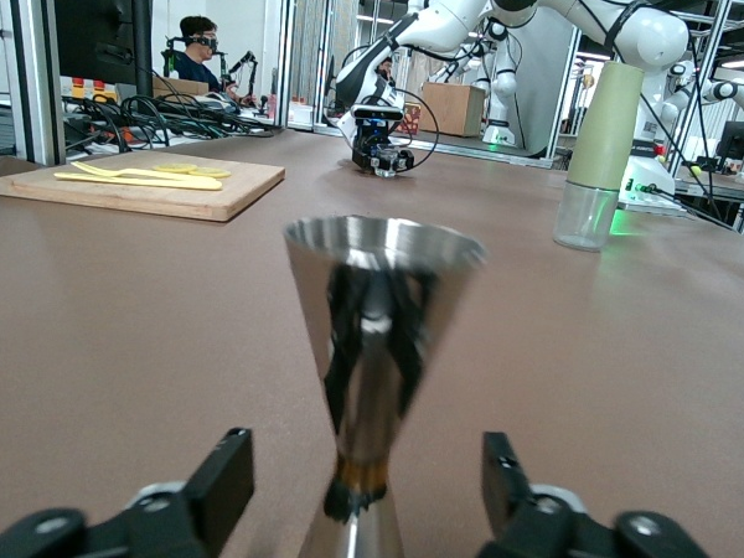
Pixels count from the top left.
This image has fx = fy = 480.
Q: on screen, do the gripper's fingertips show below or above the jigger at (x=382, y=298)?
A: Below.
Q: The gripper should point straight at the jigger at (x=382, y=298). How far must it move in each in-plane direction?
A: Right 0.7 cm, up 5.9 cm.
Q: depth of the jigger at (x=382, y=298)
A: 11.4 cm.
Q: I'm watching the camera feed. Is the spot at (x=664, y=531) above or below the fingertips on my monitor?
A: Below.
